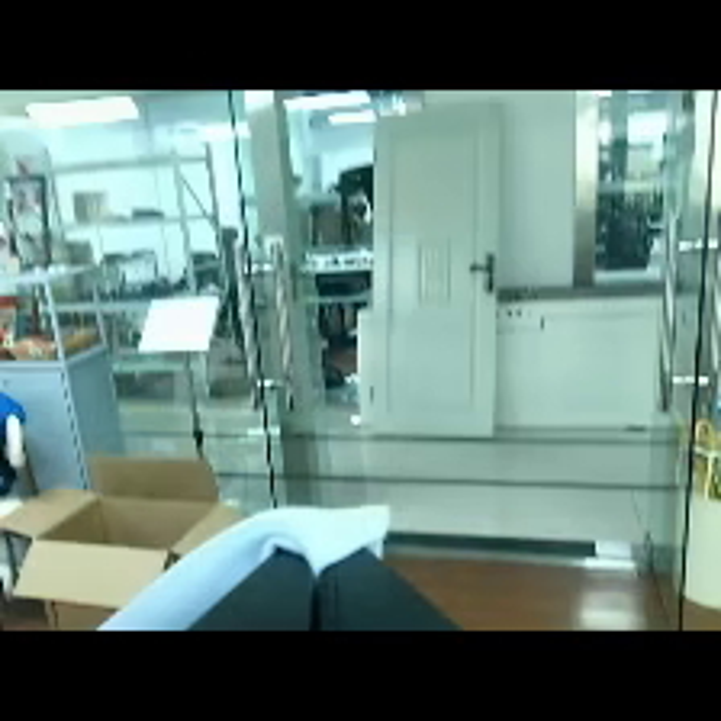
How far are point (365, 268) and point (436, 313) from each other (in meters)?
0.465

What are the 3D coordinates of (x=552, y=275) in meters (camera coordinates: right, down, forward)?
(1.282, -0.680, 3.955)

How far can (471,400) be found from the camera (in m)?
4.200

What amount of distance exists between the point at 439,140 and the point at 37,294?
2.158m

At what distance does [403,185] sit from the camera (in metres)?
3.920

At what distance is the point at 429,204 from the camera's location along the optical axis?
3.932 meters

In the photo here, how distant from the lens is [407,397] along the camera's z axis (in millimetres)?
4224

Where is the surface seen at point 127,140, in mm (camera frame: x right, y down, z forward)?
(-902, -1276, 3595)

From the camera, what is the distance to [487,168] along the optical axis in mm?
3852

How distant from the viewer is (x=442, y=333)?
4.113 metres

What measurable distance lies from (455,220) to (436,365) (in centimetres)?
79.7

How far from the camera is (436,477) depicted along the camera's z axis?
423.2 centimetres

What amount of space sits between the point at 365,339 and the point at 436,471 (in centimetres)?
86.0

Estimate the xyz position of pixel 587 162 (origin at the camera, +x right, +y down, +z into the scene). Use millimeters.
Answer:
(1379, -1203, 3713)

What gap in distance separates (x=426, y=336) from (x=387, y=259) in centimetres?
48.1

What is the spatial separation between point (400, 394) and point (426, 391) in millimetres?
147

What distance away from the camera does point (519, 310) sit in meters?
4.092

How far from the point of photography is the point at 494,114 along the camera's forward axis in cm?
378.0
